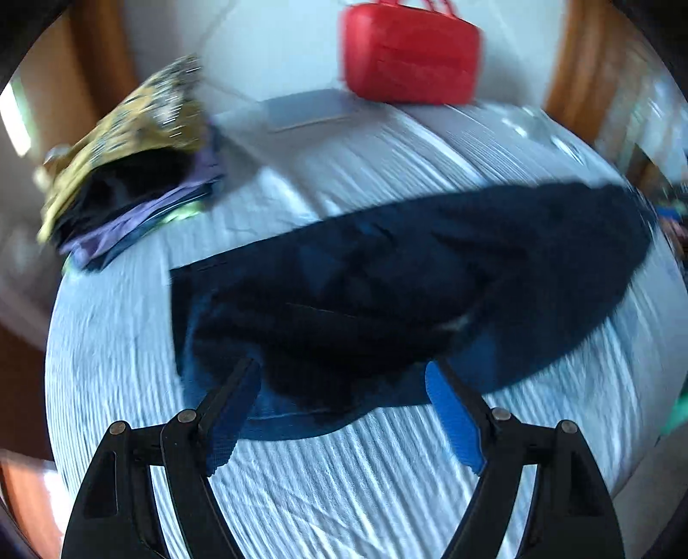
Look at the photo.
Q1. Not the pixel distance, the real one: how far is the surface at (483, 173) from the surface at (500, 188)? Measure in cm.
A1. 5.2 cm

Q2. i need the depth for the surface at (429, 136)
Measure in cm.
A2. 37.9 cm

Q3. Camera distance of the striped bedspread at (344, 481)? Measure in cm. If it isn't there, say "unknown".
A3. 15.8 cm

